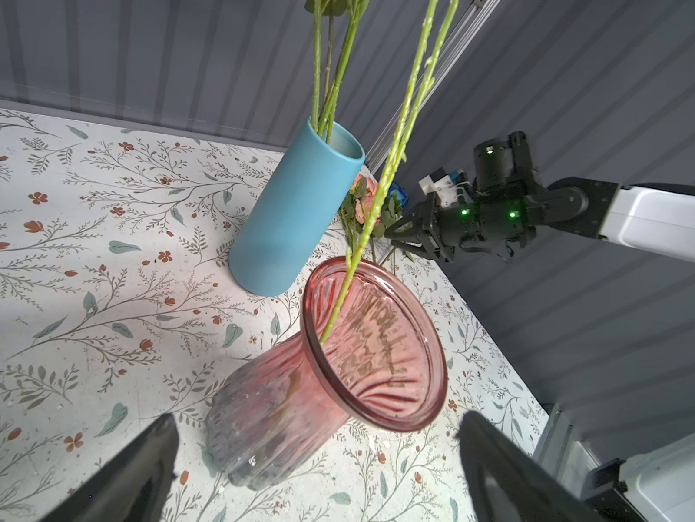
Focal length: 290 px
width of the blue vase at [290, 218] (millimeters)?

81 mm

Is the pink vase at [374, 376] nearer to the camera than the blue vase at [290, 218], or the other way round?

the pink vase

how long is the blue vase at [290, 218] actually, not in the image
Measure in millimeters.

222 mm

